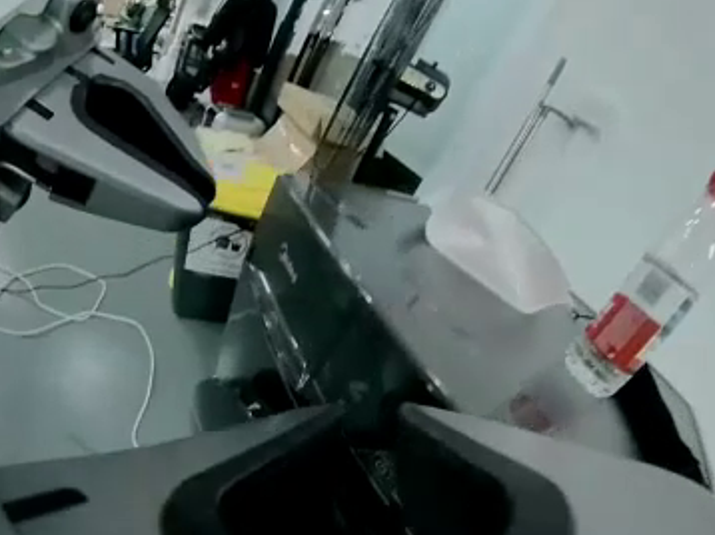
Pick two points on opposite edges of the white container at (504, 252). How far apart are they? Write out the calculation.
Physical size ≈ 18.9 cm
Opposite edges: (436, 204), (572, 303)
Size in the image = √((572 − 436)² + (303 − 204)²) = 168 px
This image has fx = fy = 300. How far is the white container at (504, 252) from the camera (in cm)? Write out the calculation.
Depth = focal length × physical size ÷ size in the image = 300 × 18.9 ÷ 168 = 33.8 cm
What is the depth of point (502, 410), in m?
0.171
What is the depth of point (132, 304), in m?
0.979
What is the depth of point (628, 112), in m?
0.617
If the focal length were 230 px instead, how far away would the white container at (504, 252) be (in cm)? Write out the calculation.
Depth = focal length × physical size ÷ size in the image = 230 × 18.9 ÷ 168 = 25.9 cm
